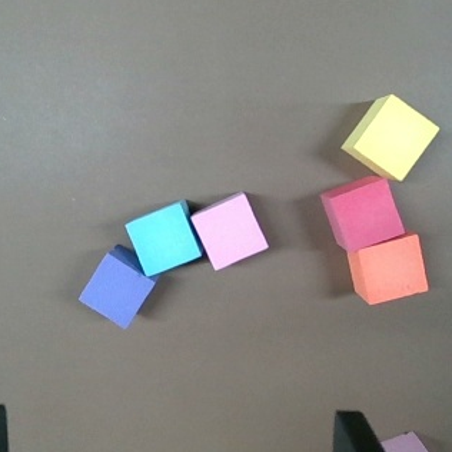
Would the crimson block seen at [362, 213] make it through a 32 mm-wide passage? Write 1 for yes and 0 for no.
0

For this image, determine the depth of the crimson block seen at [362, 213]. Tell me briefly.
Depth: 555 mm.

